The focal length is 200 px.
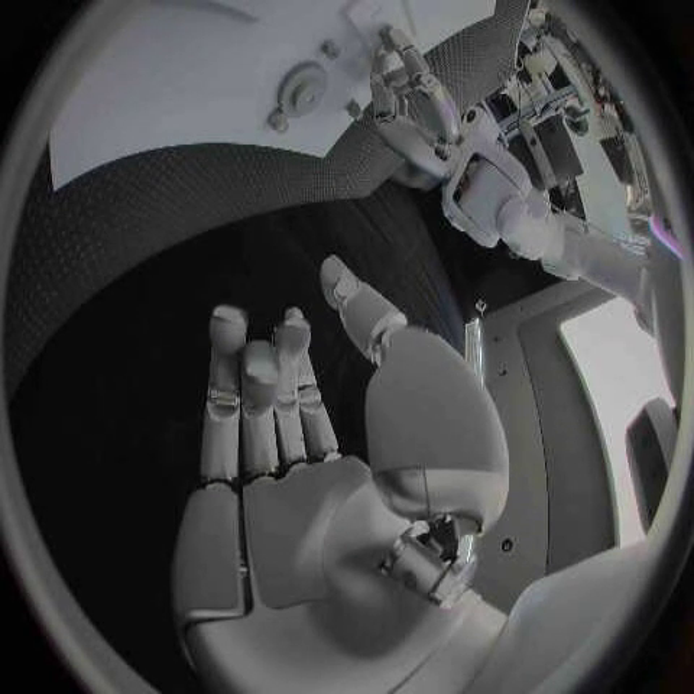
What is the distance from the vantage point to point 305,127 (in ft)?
0.688

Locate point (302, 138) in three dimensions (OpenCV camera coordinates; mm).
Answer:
(-58, -249, 226)

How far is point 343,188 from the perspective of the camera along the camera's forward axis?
1.696ft

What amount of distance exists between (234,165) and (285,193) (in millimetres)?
164

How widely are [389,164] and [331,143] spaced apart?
374 millimetres

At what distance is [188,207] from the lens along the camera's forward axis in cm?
18.2

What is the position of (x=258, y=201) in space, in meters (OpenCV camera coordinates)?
(-0.151, -0.210, 0.298)

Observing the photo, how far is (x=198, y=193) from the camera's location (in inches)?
7.03

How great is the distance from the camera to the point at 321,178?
384mm

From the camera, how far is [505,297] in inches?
101.72

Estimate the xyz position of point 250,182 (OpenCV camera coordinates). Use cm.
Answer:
(-14.0, -20.2, 24.2)

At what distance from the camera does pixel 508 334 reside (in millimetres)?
2372

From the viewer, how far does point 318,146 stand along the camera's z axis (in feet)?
0.877

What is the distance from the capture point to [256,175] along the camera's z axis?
23.7 cm

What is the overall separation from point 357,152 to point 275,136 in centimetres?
25.7

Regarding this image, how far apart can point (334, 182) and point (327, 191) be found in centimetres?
2.9
